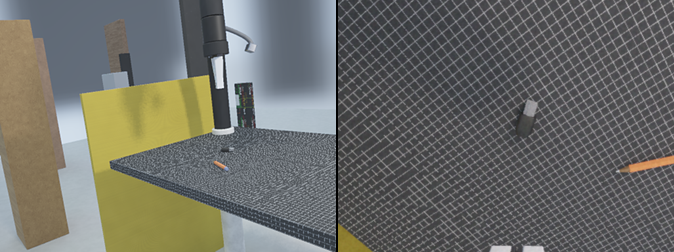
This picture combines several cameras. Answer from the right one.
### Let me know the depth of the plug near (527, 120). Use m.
about 0.30 m

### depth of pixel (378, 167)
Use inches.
about 14 in

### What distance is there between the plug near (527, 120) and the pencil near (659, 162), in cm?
about 16 cm

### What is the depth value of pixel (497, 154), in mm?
about 334 mm

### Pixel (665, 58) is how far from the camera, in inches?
about 11 in

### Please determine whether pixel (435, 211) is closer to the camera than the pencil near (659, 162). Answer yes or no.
no

